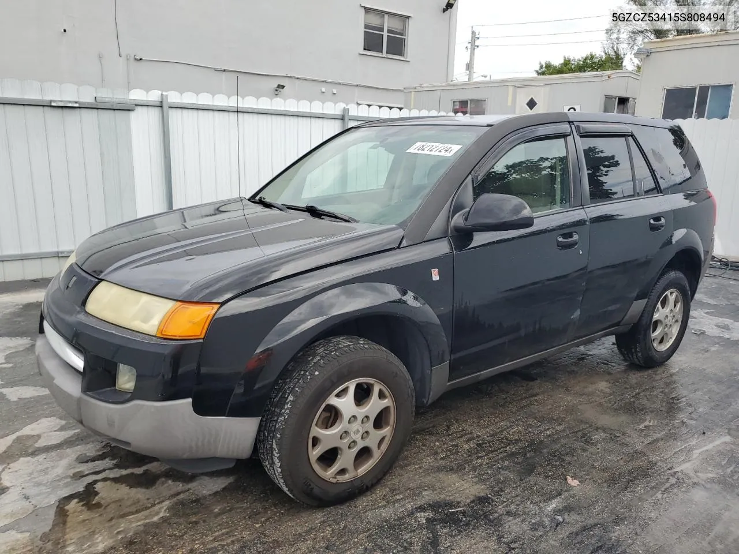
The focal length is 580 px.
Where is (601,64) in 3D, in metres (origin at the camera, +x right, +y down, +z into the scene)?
(14.99, -13.72, 37.78)

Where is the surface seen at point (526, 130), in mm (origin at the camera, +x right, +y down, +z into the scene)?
(910, -849, 3391)

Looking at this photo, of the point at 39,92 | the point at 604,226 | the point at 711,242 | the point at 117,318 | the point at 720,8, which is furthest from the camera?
the point at 720,8

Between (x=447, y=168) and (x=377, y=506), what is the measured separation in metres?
1.72

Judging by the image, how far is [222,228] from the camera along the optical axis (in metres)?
3.00

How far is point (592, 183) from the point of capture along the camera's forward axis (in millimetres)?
3734

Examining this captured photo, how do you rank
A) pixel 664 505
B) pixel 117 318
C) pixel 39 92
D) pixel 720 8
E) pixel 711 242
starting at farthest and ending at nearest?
1. pixel 720 8
2. pixel 39 92
3. pixel 711 242
4. pixel 664 505
5. pixel 117 318

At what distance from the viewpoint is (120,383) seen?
2.33 meters

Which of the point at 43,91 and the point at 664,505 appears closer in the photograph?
the point at 664,505

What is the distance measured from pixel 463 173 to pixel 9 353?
3.75 metres

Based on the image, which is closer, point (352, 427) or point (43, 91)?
point (352, 427)

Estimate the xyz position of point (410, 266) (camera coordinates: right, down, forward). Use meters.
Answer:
(0.20, -0.05, 2.79)

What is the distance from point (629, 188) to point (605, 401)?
1.46 m

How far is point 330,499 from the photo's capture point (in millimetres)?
2639

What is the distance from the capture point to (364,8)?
16766 millimetres

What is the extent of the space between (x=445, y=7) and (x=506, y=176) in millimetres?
16829

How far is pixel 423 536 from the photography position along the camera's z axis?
2521 millimetres

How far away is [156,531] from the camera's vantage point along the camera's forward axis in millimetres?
2488

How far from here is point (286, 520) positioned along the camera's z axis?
8.52ft

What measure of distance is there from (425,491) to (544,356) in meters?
1.26

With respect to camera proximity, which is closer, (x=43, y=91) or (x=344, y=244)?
(x=344, y=244)

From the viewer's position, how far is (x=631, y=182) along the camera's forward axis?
402 cm

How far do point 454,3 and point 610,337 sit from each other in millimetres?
15465
